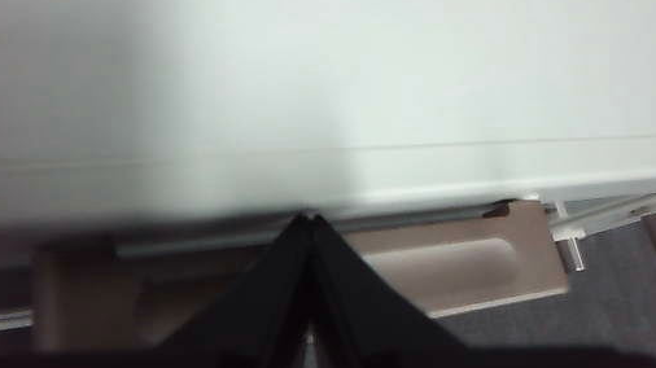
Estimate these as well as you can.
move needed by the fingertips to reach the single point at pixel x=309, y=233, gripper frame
Left by 0.1 cm, up by 0.7 cm and back by 0.1 cm
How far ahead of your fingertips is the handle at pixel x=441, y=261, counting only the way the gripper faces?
2.4 cm
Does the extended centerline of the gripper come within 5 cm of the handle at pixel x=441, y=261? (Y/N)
Y
